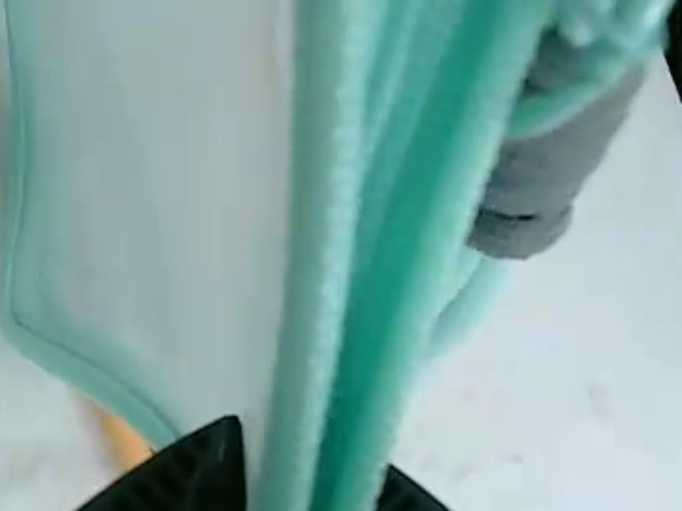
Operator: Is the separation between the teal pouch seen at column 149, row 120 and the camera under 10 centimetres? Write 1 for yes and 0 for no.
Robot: 0
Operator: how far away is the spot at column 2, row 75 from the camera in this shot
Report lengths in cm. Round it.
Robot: about 22 centimetres
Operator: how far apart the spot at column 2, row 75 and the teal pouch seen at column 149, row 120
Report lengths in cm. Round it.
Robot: about 5 centimetres
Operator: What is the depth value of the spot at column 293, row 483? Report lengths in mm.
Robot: about 80 millimetres
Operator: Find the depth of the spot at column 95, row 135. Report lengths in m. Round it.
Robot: about 0.20 metres
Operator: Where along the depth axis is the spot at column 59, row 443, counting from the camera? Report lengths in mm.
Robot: about 244 millimetres
